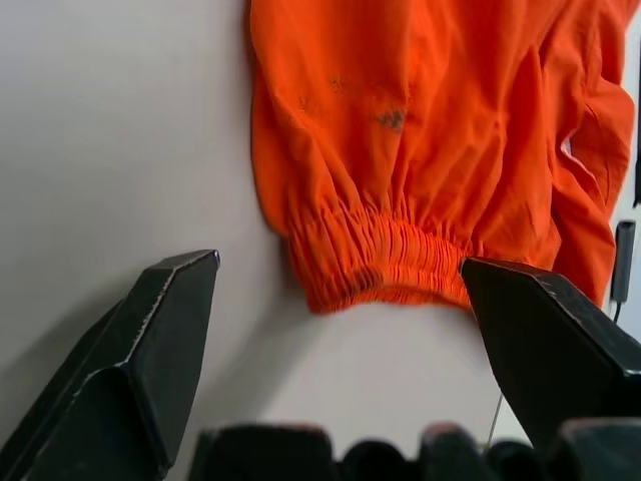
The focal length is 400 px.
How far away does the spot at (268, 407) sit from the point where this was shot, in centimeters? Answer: Approx. 13cm.
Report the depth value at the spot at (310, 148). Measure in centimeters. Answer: Approx. 11cm.
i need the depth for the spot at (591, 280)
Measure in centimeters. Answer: Approx. 24cm.
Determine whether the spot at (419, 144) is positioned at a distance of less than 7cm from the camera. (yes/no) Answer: No.
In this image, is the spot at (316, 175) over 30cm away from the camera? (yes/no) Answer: No.
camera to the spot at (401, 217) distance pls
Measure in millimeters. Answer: Approx. 150mm.
